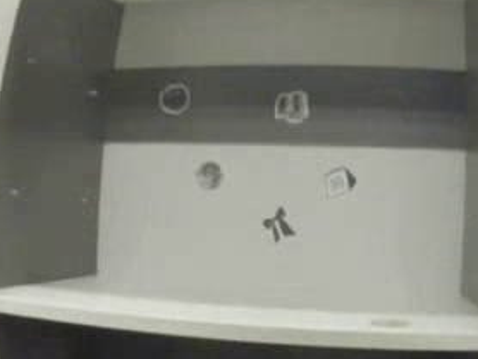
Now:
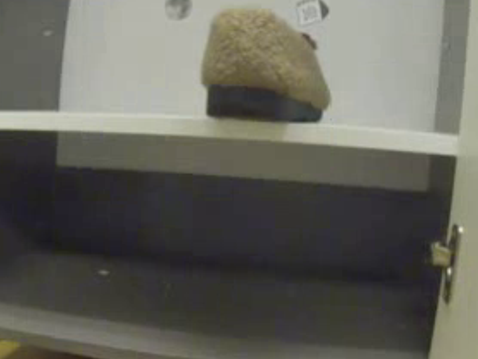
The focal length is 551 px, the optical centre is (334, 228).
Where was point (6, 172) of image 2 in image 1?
[52, 335]
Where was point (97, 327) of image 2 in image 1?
out of view
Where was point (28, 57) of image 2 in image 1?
[64, 221]
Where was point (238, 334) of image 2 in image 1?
out of view
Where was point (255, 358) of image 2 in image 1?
out of view
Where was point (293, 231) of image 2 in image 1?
out of view
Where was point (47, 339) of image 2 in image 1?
out of view
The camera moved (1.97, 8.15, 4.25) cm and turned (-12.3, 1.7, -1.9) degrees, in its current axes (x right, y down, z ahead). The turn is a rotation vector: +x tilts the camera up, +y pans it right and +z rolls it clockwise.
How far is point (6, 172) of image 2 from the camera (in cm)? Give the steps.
Match in image 1: (52, 335)
Lens distortion: too large to triangulate
Estimated depth ~ 55.1 cm
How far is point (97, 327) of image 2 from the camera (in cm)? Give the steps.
Match in image 1: out of view, so can't triangulate
Estimated depth ~ 44.0 cm
